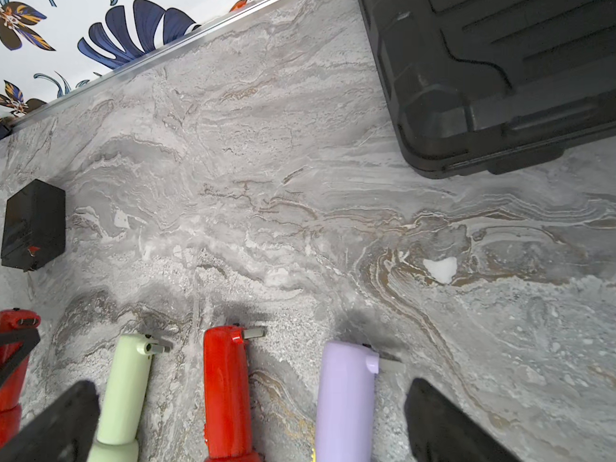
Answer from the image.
Ranking the surface at [192, 123] and the surface at [380, 412] by depth, the farther comes out as the surface at [192, 123].
The surface at [576, 50] appears at a camera distance of 19 cm.
The depth of the surface at [497, 36] is 20 cm.
The segment joining the surface at [152, 376] and the surface at [97, 163] has a length of 30 cm.
The distance from the surface at [497, 36] to the surface at [124, 424] is 40 cm.
Straight-line distance, the surface at [576, 50] to the surface at [192, 123]: 34 cm.
The camera sees the surface at [124, 424] at a depth of 27 cm.
